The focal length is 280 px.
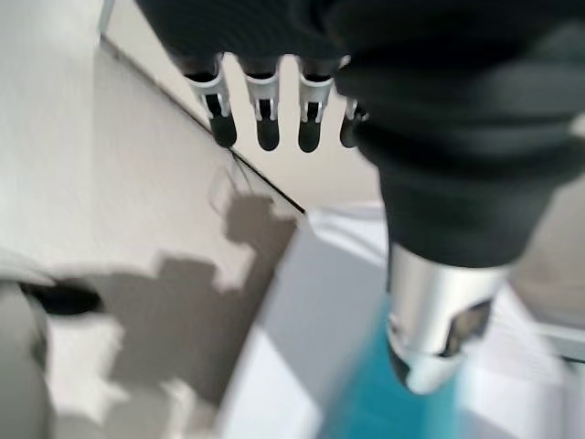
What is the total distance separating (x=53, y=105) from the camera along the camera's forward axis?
0.571 metres

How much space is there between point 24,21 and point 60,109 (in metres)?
0.170

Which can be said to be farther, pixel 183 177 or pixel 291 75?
pixel 183 177

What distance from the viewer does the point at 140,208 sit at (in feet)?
2.133

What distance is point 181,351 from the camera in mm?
669

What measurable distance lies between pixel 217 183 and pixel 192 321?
1.177 ft

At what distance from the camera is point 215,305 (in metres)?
0.724

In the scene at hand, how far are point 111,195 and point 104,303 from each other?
23.2cm

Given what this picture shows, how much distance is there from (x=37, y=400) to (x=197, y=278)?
0.355 m

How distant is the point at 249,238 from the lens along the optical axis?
0.787 meters

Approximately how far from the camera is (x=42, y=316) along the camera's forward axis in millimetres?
530

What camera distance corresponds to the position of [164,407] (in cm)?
63.7

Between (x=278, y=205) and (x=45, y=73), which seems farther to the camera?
(x=278, y=205)

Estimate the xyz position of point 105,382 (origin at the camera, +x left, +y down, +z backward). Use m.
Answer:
(0.373, 0.288, -0.577)

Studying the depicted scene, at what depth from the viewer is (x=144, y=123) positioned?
664 millimetres

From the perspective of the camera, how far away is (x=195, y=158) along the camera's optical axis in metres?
0.724

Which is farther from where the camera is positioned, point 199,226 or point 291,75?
point 199,226

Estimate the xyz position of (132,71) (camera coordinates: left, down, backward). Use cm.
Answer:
(36.0, -38.8, -65.3)

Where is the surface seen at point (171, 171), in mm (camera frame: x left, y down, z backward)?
(288, -171, -691)

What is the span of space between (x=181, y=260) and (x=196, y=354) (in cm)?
23.3

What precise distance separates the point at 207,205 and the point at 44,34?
17.92 inches
